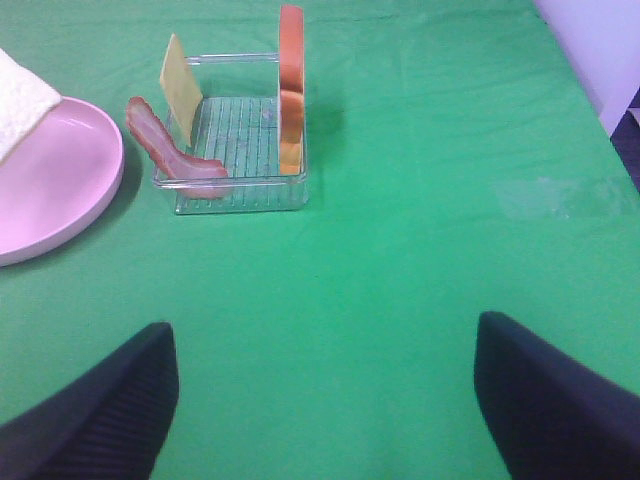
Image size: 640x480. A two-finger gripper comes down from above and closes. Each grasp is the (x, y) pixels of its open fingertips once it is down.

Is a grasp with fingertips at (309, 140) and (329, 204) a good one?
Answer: No

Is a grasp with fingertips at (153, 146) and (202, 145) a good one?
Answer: No

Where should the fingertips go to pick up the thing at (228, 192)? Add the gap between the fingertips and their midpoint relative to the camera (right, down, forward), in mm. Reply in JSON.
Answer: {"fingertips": [[214, 155], [223, 223]], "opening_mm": 89, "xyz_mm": [-94, -33, 465]}

